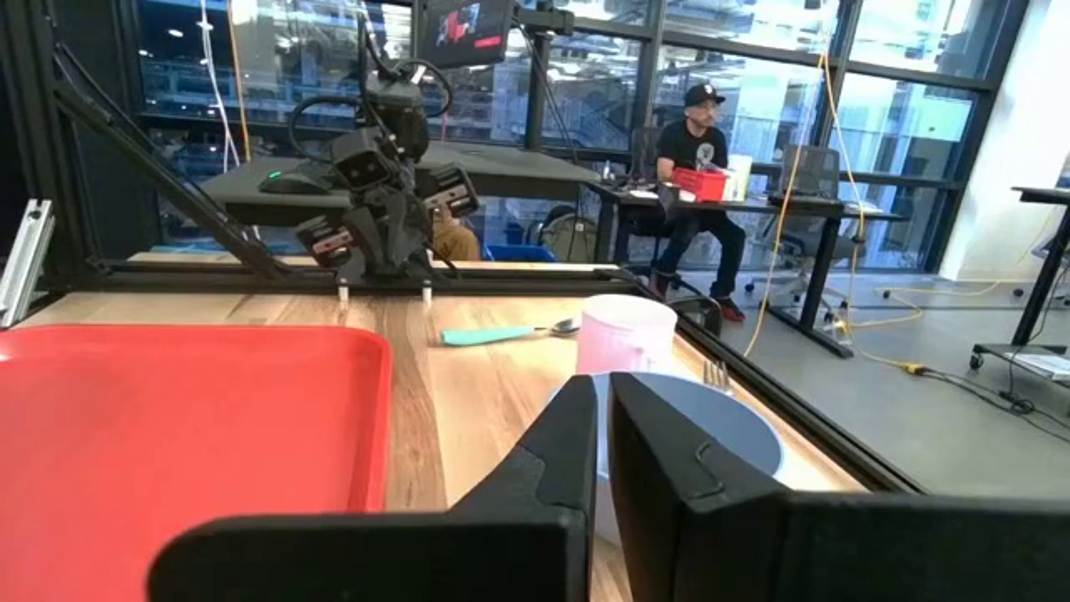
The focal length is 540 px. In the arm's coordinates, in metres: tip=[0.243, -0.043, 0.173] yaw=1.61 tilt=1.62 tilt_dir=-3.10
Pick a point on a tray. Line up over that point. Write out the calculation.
Tray: at (166, 417)
Going straight down, the gripper lands: below the picture
Gap right in the picture ≈ -0.277 m
Gap up in the picture ≈ 0.251 m
Picture right, in the arm's axes = (cos(yaw), sin(yaw)) = (cos(1.61), sin(1.61)) = (-0.039, 0.999)
Picture up, in the arm's axes = (-sin(yaw), cos(yaw)) = (-0.999, -0.039)
Move = gap right × picture right + gap up × picture up = -0.277 × (-0.039, 0.999) + 0.251 × (-0.999, -0.039) = (-0.240, -0.287) m
New position = tip + move = (0.243, -0.043) + (-0.240, -0.287) = (0.003, -0.330) m
Length of the move = √((-0.240)² + (-0.287)²) = 0.374 m
Lined up to begin with (within 0.02 m)? 0.374 ≥ 0.02, so no
